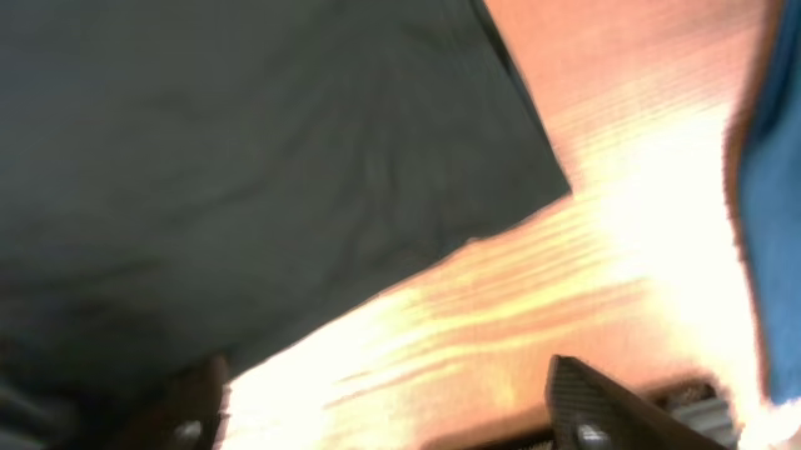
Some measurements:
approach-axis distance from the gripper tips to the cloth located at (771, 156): 161 millimeters.
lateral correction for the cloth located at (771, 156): Right.
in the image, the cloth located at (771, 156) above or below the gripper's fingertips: Above.
